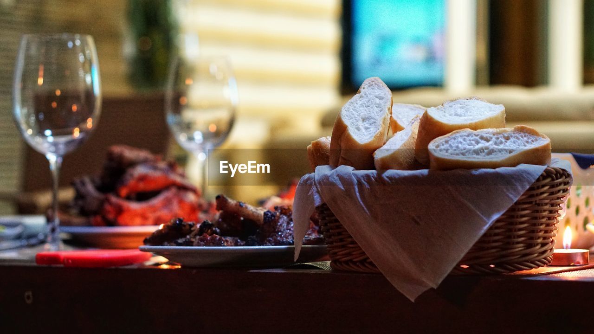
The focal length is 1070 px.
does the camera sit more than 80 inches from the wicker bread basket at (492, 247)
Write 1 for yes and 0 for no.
0

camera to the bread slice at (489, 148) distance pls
From where the picture was taken, the bread slice at (489, 148) is about 35.2 inches away.

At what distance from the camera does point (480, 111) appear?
The z-distance from the camera to point (480, 111) is 37.0 inches.

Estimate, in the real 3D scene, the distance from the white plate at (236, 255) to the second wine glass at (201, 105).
The distance from the white plate at (236, 255) to the second wine glass at (201, 105) is 18.1 inches.

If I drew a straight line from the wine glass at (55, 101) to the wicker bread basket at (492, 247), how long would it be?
The straight-line distance between the wine glass at (55, 101) and the wicker bread basket at (492, 247) is 22.0 inches.

